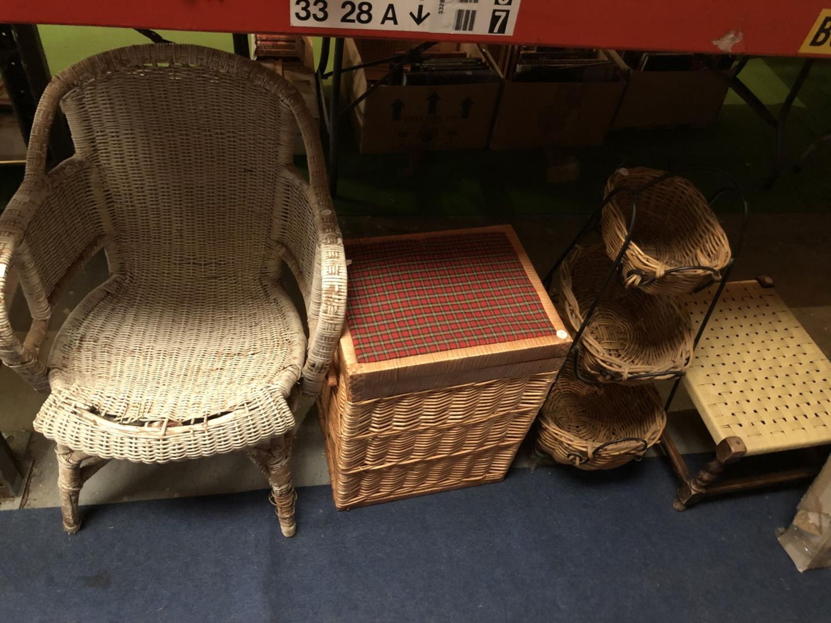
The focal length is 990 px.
Q: Is the wicker vegetable stand at pixel (631, 314) further away from the camera than the wicker hamper basket at pixel (436, 364)? Reply YES or NO.
A: YES
Q: Figure out whether the black metal frame stand at pixel (620, 258) or the point at (614, 24) is nearer the camera.
A: point at (614, 24)
Q: quick check: the basket lid at pixel (446, 308) or the cardboard box at pixel (418, 110) closer to cam?
A: basket lid
Q: The point at (822, 187) or the wicker basket on stand at pixel (621, 324): which one is nearer the camera?
A: wicker basket on stand at pixel (621, 324)
